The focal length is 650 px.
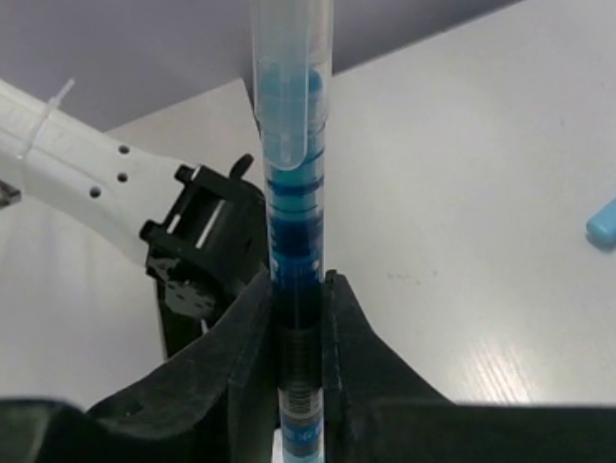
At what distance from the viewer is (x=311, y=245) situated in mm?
109

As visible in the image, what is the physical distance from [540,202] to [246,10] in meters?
0.35

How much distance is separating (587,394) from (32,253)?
1.714ft

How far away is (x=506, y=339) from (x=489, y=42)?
327 mm

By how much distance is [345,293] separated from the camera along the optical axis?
13.0cm

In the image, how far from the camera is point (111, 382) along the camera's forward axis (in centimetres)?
54.2

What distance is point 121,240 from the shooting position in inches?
16.80

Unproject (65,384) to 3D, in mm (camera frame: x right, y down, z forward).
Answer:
(-204, 128, 556)

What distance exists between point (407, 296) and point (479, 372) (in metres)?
0.08

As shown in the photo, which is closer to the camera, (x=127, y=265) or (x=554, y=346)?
(x=554, y=346)

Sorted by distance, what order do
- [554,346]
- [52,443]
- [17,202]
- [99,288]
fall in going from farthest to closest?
[17,202]
[99,288]
[554,346]
[52,443]

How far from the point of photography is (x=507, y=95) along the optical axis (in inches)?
23.46

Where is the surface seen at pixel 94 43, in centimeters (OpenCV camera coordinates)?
(-21.2, -18.7, 64.4)

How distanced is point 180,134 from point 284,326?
0.59 metres

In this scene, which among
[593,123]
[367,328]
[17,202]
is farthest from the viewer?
[17,202]

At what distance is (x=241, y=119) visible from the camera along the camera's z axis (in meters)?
0.68

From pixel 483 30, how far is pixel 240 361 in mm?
637

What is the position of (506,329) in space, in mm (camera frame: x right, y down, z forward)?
(143, 71, 467)

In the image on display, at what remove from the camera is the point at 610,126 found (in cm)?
54.1

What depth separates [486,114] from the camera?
1.935ft

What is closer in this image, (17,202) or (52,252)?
(52,252)

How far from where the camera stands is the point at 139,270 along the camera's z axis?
60.2 cm
